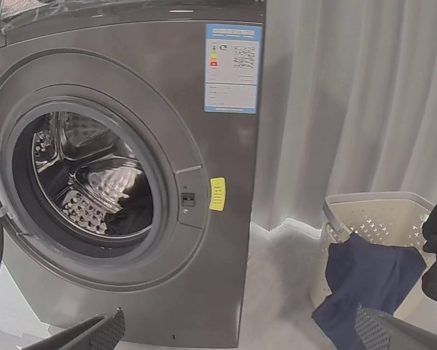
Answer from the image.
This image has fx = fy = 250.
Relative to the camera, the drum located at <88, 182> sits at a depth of 72 cm.
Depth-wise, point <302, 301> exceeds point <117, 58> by 41 cm.
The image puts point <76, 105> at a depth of 32 cm.
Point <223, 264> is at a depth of 42 cm.
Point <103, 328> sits 8 cm from the camera.
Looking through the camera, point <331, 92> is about 84 cm away.
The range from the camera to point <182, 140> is 34 cm.
